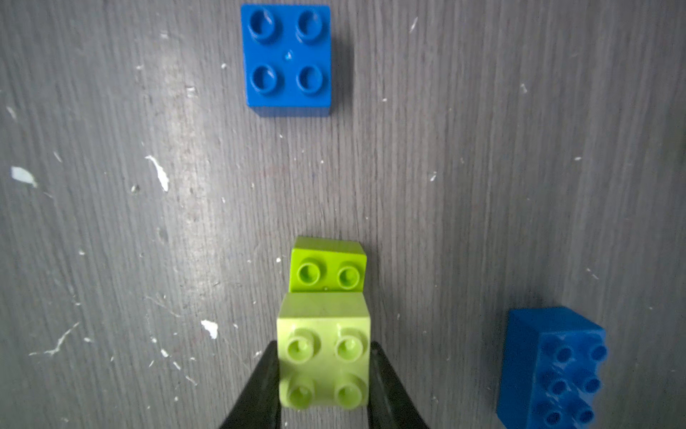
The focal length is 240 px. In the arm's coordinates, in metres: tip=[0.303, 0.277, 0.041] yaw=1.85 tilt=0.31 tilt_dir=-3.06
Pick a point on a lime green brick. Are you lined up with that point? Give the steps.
Lime green brick: at (326, 267)
Going straight down, the gripper lands at: (333, 353)
Offset right in the picture ≈ -0.003 m
Offset up in the picture ≈ 0.031 m
Picture right, in the arm's axes = (cos(yaw), sin(yaw)) = (cos(1.85), sin(1.85)) = (-0.276, 0.961)
Picture up, in the arm's axes = (-sin(yaw), cos(yaw)) = (-0.961, -0.276)
Move = offset right × picture right + offset up × picture up = -0.003 × (-0.276, 0.961) + 0.031 × (-0.961, -0.276) = (-0.029, -0.011) m
New position = tip + move = (0.303, 0.277) + (-0.029, -0.011) = (0.274, 0.266) m
Length of the move = √((-0.029)² + (-0.011)²) = 0.031 m
Lined up (within 0.02 m)? 0.031 ≥ 0.02, so no
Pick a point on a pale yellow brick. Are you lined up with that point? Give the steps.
Pale yellow brick: at (322, 315)
Going straight down, the gripper lands at: (333, 353)
Offset right in the picture ≈ -0.005 m
Offset up in the picture ≈ 0.021 m
Picture right, in the arm's axes = (cos(yaw), sin(yaw)) = (cos(1.85), sin(1.85)) = (-0.276, 0.961)
Picture up, in the arm's axes = (-sin(yaw), cos(yaw)) = (-0.961, -0.276)
Move = offset right × picture right + offset up × picture up = -0.005 × (-0.276, 0.961) + 0.021 × (-0.961, -0.276) = (-0.019, -0.011) m
New position = tip + move = (0.303, 0.277) + (-0.019, -0.011) = (0.284, 0.266) m
Length of the move = √((-0.019)² + (-0.011)²) = 0.022 m
Lined up (within 0.02 m)? 0.022 ≥ 0.02, so no
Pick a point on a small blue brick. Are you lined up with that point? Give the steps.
Small blue brick: at (288, 56)
Going straight down, the gripper lands at: (333, 353)
Offset right in the picture ≈ -0.016 m
Offset up in the picture ≈ 0.103 m
Picture right, in the arm's axes = (cos(yaw), sin(yaw)) = (cos(1.85), sin(1.85)) = (-0.276, 0.961)
Picture up, in the arm's axes = (-sin(yaw), cos(yaw)) = (-0.961, -0.276)
Move = offset right × picture right + offset up × picture up = -0.016 × (-0.276, 0.961) + 0.103 × (-0.961, -0.276) = (-0.095, -0.044) m
New position = tip + move = (0.303, 0.277) + (-0.095, -0.044) = (0.208, 0.233) m
Length of the move = √((-0.095)² + (-0.044)²) = 0.105 m
Lined up (within 0.02 m)? 0.105 ≥ 0.02, so no
